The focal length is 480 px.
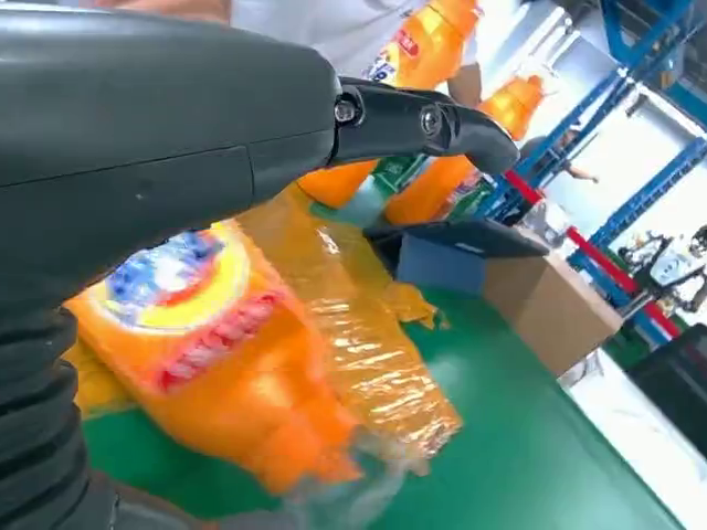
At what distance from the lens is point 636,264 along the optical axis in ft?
9.53

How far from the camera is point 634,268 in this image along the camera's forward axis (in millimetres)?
2911

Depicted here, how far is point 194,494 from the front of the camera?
0.23 m

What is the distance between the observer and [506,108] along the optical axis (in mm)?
582
